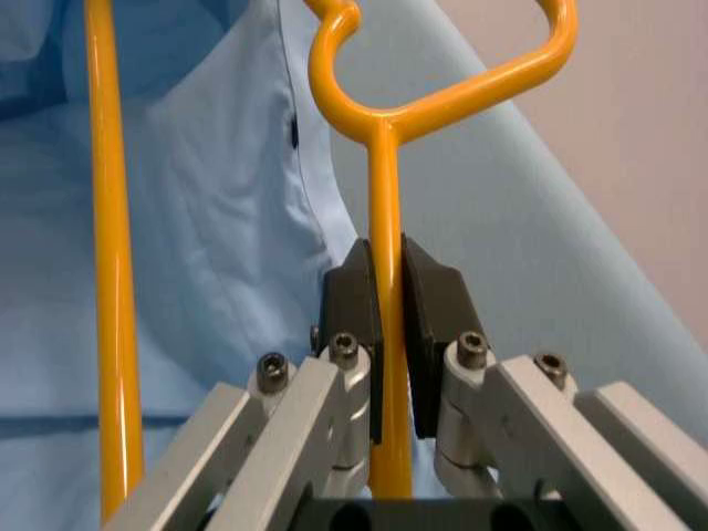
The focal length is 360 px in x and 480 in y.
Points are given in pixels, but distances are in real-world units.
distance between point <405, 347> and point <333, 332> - 0.032 meters
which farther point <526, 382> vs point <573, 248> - point <573, 248>
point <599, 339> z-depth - 0.415 meters
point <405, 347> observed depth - 0.117 meters
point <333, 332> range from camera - 0.095 meters
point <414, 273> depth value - 0.113 meters
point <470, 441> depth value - 0.087 meters
